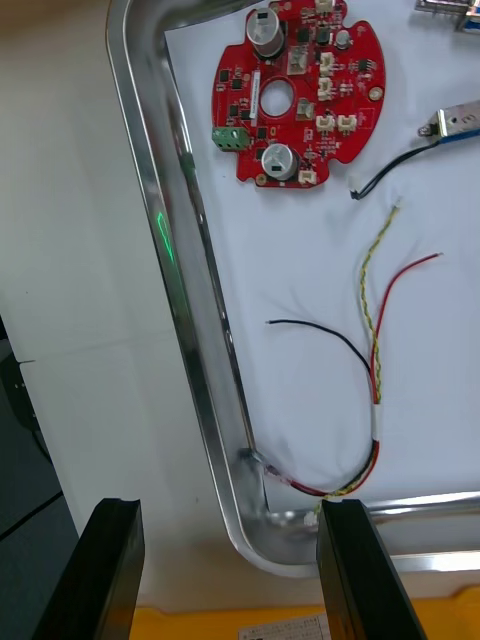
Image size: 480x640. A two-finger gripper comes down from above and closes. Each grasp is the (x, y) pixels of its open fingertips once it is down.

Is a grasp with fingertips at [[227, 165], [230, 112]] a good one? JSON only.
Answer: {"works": true}

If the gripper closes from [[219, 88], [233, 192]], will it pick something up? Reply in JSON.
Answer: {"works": true}

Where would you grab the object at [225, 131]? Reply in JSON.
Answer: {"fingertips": [[230, 108], [232, 170]]}

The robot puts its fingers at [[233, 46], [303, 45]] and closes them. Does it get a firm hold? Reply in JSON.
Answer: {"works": true}

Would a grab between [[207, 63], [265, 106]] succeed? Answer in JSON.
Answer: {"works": false, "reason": "misses"}

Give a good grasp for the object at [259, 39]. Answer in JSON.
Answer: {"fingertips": [[238, 64], [303, 13]]}

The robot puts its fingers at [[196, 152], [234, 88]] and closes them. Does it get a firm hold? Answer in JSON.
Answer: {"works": false, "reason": "misses"}

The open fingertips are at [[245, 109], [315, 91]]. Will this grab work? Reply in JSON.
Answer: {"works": false, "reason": "misses"}

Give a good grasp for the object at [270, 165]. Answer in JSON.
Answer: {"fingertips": [[259, 193], [306, 132]]}

